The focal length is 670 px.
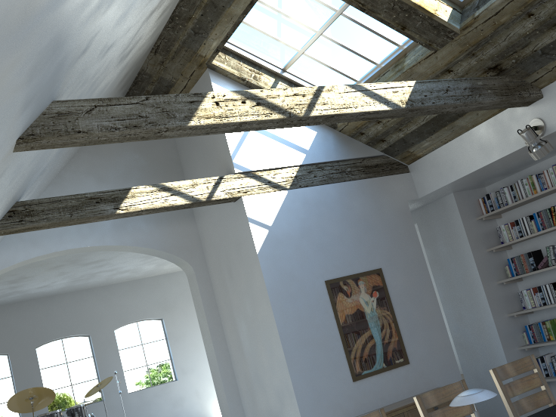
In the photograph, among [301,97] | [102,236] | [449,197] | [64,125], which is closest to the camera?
[64,125]

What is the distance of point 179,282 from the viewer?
42.4 feet

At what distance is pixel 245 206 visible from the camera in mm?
6664

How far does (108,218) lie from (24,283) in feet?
15.0

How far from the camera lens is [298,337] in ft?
21.3

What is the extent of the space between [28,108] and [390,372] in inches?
185

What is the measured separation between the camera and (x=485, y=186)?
26.8 ft

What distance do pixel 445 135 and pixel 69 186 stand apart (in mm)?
4056

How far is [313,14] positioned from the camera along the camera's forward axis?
635cm

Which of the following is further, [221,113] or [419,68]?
[419,68]

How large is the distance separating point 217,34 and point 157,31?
0.56 metres

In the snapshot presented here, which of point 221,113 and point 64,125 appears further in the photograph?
point 221,113

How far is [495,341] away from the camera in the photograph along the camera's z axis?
770 centimetres

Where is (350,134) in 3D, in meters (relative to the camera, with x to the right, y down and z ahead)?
(0.80, -0.82, 7.49)

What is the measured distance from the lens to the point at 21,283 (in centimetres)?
994

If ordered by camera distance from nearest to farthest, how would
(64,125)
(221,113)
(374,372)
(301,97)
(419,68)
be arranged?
(64,125) → (221,113) → (301,97) → (419,68) → (374,372)

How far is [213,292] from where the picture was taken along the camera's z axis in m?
7.61

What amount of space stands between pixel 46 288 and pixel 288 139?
576cm

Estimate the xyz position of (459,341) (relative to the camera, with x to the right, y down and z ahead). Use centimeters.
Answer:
(224, 164, 821)

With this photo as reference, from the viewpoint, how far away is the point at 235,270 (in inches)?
278

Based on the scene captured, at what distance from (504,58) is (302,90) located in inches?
82.4

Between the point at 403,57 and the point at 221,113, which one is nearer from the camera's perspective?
the point at 221,113

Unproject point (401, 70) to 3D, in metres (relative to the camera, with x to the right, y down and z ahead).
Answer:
(1.17, -1.30, 6.40)
